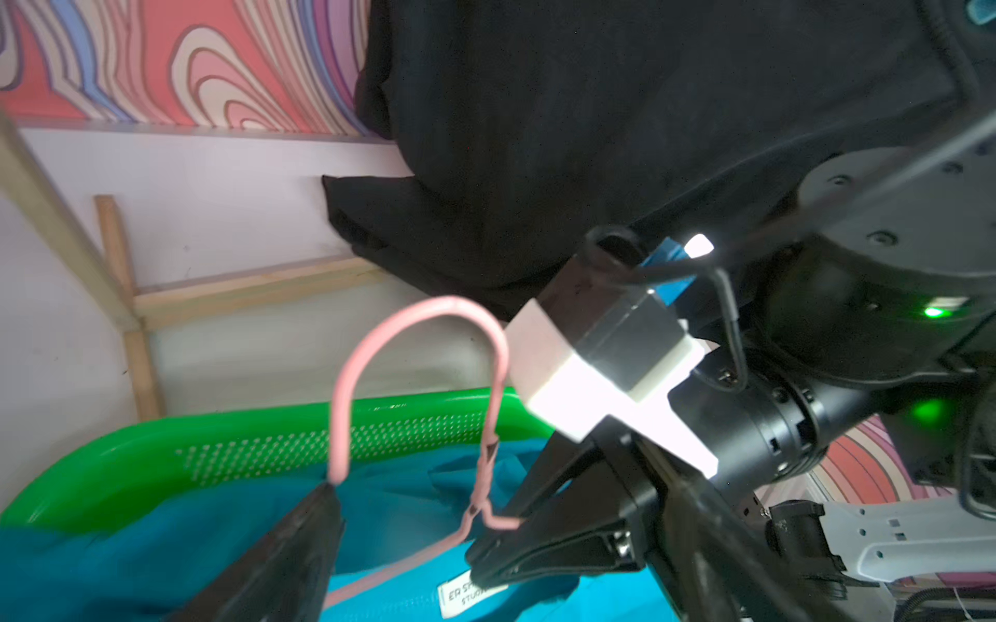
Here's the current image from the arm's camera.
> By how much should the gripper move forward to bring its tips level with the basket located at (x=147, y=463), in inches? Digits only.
3.7
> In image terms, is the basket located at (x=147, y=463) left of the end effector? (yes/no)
yes
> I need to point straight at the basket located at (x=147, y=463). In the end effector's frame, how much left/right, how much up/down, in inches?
left 8.9; down 3.8
